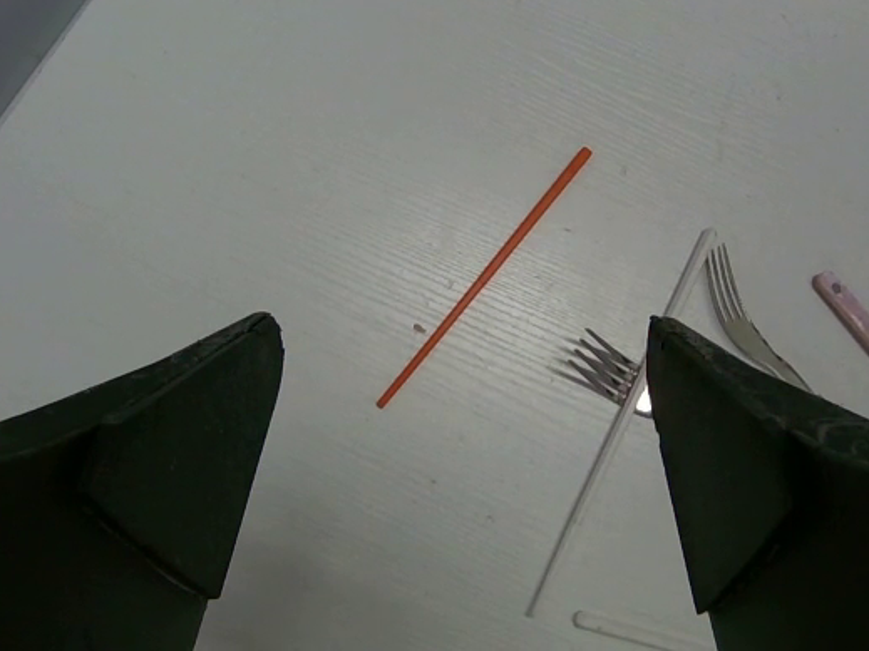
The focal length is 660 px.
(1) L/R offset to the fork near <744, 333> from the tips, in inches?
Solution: right: 6.1 inches
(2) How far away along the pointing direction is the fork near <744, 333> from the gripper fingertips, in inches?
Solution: around 4.9 inches
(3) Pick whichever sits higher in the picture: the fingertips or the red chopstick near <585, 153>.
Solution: the red chopstick near <585, 153>
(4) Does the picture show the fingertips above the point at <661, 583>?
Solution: yes
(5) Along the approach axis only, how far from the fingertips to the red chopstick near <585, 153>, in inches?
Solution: around 8.3 inches
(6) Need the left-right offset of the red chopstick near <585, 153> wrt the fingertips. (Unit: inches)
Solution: right: 2.5 inches
